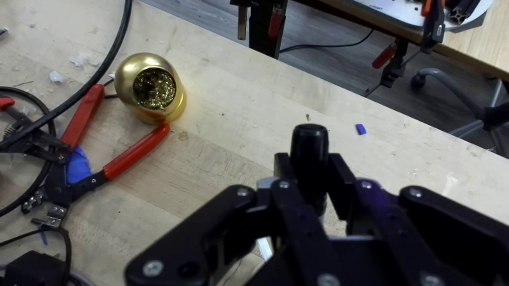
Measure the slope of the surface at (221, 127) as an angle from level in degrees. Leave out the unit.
0

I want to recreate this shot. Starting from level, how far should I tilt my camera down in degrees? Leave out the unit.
75

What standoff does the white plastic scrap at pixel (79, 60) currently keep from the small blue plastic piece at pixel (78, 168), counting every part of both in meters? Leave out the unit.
0.11

